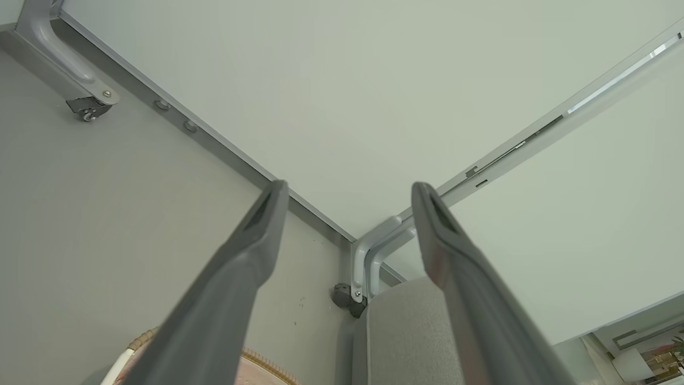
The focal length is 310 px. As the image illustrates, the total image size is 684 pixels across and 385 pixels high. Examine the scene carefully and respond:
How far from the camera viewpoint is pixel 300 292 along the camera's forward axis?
0.798 meters

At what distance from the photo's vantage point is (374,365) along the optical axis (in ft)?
2.132

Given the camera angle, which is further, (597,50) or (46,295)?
(597,50)

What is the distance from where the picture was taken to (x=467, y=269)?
0.073 metres

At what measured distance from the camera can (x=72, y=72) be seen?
0.561 metres

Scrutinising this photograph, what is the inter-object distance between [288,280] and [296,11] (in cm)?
61.8

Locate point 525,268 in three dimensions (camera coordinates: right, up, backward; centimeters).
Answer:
(61.5, -25.3, -104.6)

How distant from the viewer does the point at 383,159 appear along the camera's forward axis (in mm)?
816

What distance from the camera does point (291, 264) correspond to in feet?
2.726

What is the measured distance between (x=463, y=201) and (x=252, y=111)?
2.045 feet

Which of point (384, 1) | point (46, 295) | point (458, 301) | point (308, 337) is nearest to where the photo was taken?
point (458, 301)

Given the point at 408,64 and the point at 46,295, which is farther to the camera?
the point at 408,64

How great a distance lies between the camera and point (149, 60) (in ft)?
2.212

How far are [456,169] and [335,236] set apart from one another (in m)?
0.451

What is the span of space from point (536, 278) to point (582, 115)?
1.964 feet

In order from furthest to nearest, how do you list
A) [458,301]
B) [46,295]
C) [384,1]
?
[384,1] → [46,295] → [458,301]

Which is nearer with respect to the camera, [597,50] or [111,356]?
[111,356]

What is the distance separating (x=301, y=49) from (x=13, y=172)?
0.555 metres

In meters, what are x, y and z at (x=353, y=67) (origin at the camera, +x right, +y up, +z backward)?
(0.027, 0.278, -0.674)

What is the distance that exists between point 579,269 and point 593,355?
390.6 cm

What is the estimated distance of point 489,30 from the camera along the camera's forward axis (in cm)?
62.2

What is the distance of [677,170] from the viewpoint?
2.678 ft

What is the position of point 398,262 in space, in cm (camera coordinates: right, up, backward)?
(18.8, -22.8, -104.0)
